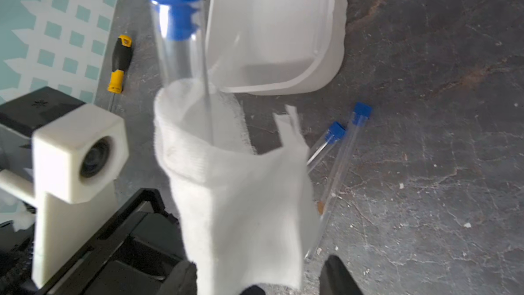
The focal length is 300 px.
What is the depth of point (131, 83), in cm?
58.5
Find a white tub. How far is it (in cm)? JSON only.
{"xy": [277, 13], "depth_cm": 38.9}
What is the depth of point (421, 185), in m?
0.26
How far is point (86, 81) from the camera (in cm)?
72.8
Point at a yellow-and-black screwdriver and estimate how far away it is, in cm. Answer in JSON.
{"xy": [121, 59], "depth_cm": 58.4}
